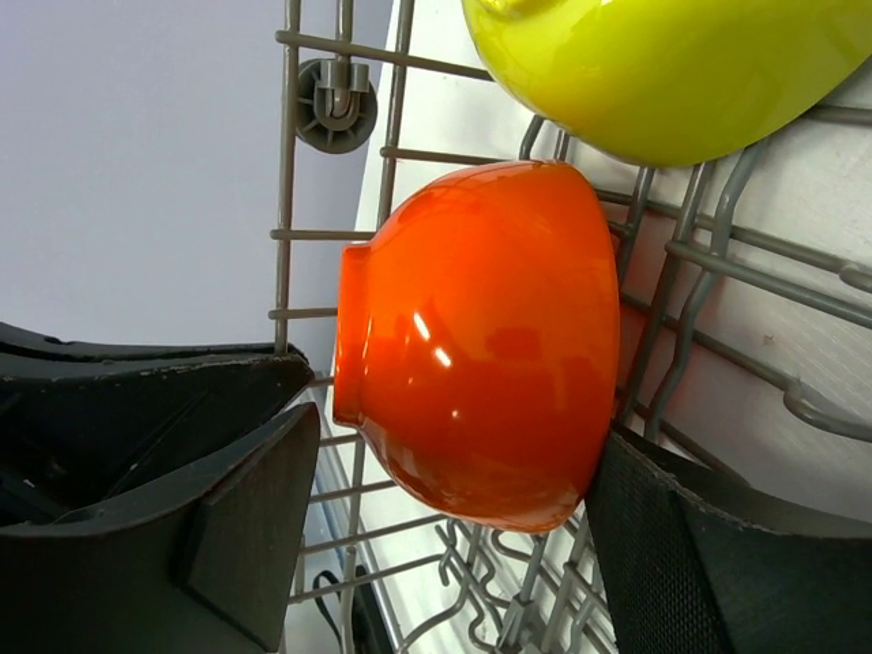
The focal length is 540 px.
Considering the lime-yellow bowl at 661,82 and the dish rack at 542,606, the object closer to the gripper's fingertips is the lime-yellow bowl.
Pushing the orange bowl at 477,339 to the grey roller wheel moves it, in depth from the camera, farther
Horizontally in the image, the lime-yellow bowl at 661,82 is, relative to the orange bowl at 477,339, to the right.
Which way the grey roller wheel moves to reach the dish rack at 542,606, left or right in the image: right.
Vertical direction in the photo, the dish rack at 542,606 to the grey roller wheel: up.
